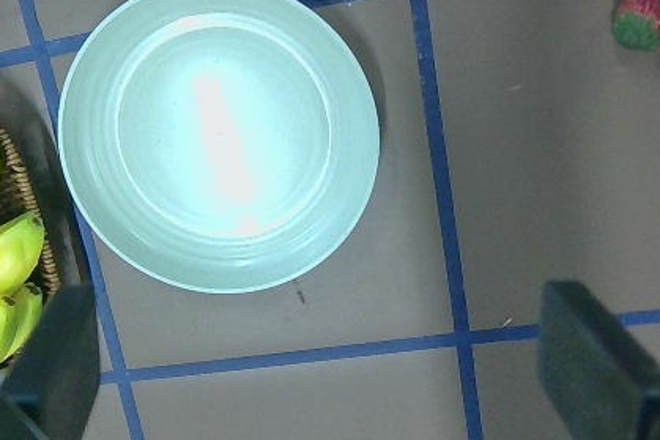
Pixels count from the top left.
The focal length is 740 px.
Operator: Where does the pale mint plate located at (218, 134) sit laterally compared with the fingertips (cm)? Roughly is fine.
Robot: 5 centimetres to the left
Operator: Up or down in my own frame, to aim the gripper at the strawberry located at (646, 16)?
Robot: up
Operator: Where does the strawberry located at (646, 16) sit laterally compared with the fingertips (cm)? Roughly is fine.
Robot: 19 centimetres to the right
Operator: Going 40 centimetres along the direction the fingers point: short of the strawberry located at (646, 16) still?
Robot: no
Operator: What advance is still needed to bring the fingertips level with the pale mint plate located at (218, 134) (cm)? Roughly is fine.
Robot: ~30 centimetres
